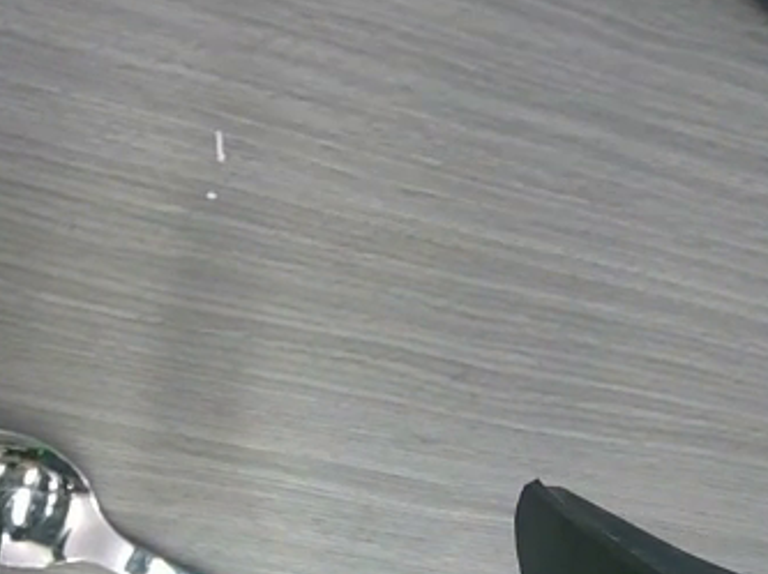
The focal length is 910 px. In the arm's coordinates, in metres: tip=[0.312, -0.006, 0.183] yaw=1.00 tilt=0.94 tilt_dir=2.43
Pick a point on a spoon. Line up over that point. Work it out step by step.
Spoon: at (56, 524)
Going straight down, the gripper lands at: (164, 469)
Gap right in the picture ≈ -0.036 m
Gap up in the picture ≈ -0.017 m
Picture right, in the arm's axes = (cos(yaw), sin(yaw)) = (cos(1.00), sin(1.00)) = (0.540, 0.841)
Picture up, in the arm's axes = (-sin(yaw), cos(yaw)) = (-0.841, 0.540)
Move = gap right * picture right + gap up * picture up = -0.036 * (0.540, 0.841) + (-0.017) * (-0.841, 0.540) = (-0.005, -0.039) m
Target = tip + move = (0.312, -0.006) + (-0.005, -0.039) = (0.307, -0.045) m
Length of the move = sqrt((-0.005)^2 + (-0.039)^2) = 0.039 m
Lined up before moving (within 0.02 m)? 0.039 >= 0.02, so no
